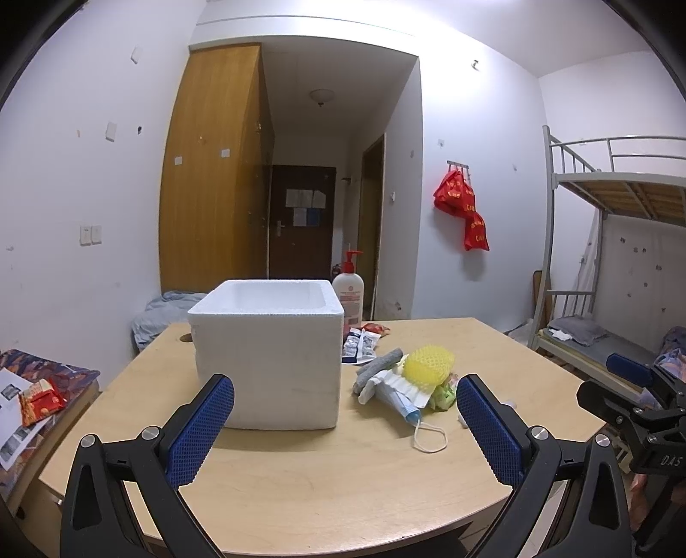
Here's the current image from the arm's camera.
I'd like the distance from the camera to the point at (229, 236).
64 in

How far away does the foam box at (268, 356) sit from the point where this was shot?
11 in

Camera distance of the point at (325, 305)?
12 in

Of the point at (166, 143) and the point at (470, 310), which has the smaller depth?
the point at (166, 143)

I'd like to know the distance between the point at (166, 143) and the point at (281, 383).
78 in

